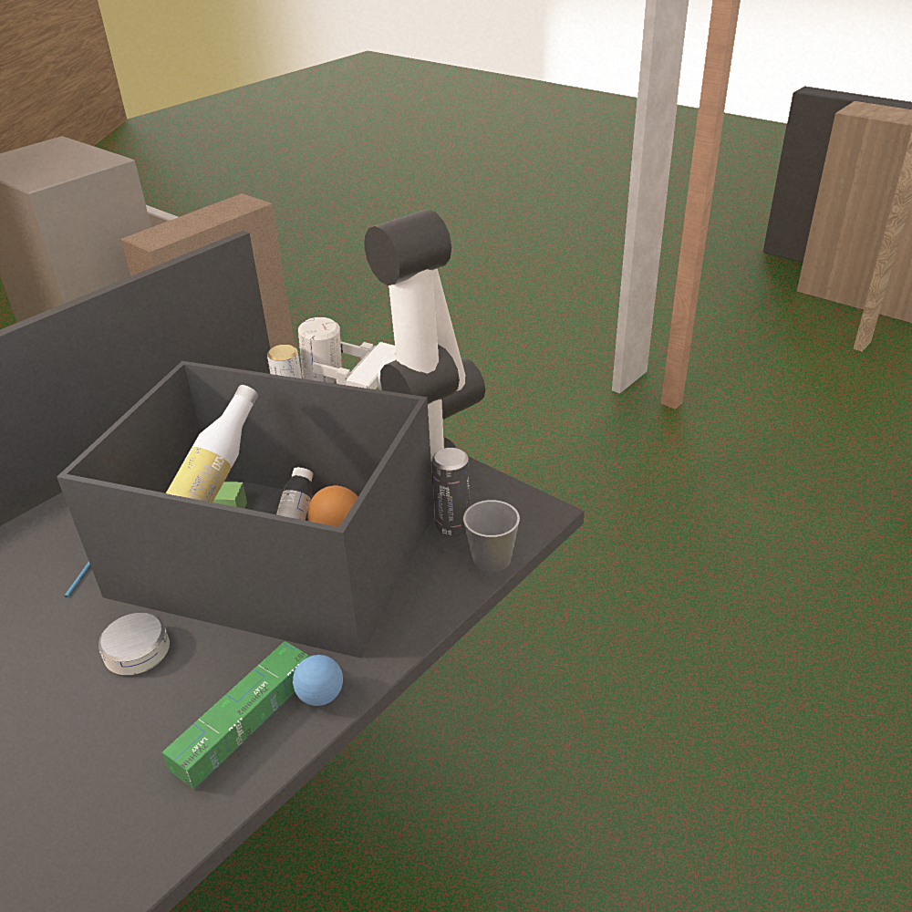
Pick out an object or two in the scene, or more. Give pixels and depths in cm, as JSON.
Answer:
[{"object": "bottle", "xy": [296, 494], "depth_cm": 130.7}, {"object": "jar", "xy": [319, 347], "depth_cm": 157.0}]

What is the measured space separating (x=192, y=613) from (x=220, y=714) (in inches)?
8.20

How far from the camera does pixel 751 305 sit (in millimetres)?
3329

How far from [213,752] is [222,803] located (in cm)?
5.7

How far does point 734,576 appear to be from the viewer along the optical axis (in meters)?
2.194

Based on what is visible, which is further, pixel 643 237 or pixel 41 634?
pixel 643 237

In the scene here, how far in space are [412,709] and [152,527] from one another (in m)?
0.939

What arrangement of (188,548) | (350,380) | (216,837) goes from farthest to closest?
1. (350,380)
2. (188,548)
3. (216,837)

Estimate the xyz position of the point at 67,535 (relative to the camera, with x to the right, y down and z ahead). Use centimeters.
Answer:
(-60.4, 12.4, 138.2)

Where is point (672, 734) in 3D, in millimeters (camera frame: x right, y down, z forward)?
(448, 576, 1836)

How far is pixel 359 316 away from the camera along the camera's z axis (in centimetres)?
335.9

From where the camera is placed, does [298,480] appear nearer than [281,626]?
No

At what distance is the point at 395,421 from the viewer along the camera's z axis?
1.296m

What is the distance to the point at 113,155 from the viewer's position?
2.546 m

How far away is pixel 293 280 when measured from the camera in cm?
362.5

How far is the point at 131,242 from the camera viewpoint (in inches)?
95.99

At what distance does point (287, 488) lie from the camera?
1314 millimetres

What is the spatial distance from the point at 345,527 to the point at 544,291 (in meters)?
2.582
